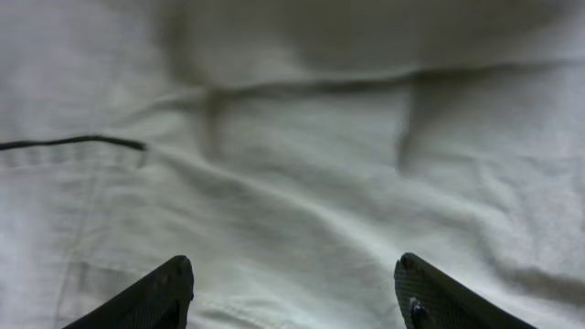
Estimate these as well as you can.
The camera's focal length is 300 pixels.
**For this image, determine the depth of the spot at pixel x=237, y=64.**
10.9 centimeters or so.

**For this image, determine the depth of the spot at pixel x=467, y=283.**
17.4 centimeters or so.

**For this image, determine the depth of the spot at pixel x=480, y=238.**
15.6 centimeters or so.

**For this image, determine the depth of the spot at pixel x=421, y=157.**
13.1 centimeters or so.

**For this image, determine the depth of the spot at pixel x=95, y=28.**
10.2 centimeters or so.

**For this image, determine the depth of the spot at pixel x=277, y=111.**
11.9 centimeters or so.

